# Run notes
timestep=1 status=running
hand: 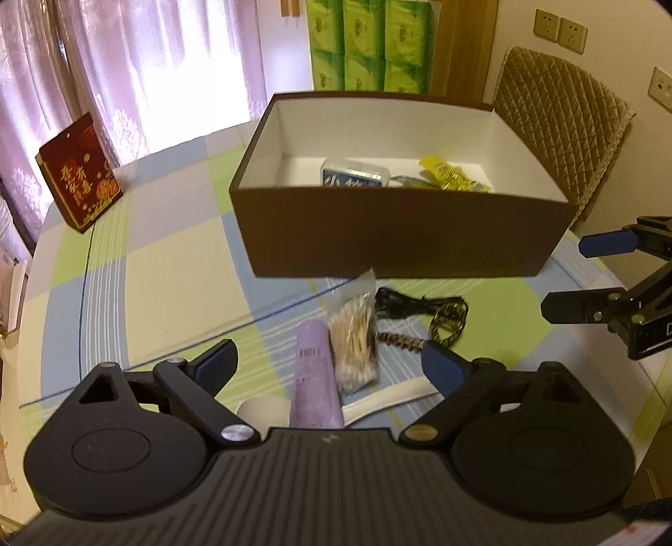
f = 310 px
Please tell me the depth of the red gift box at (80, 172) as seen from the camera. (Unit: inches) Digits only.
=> 13
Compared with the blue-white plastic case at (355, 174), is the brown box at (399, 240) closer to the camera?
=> yep
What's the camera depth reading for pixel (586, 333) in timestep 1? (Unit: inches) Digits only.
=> 10
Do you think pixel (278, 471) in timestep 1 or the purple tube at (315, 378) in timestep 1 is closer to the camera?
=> pixel (278, 471) in timestep 1
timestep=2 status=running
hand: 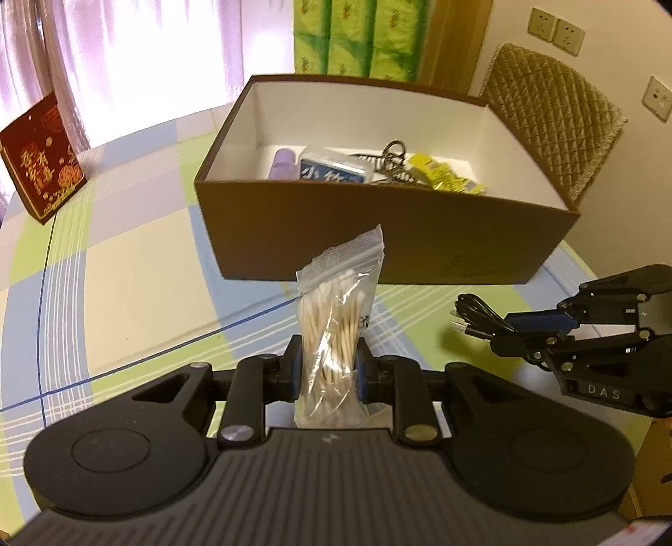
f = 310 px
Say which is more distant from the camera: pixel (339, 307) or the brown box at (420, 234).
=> brown box at (420, 234)
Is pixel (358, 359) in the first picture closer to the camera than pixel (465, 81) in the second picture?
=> yep
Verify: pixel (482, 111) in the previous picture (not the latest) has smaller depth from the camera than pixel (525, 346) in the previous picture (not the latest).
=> nope
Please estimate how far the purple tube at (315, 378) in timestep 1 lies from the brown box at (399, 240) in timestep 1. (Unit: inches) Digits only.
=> 6
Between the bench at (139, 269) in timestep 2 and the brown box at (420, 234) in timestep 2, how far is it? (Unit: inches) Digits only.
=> 11
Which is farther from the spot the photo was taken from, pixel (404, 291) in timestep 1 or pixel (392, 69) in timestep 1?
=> pixel (392, 69) in timestep 1
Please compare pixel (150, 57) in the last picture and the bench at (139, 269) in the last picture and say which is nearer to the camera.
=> bench at (139, 269) in the last picture
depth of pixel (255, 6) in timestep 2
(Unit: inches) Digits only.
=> 32
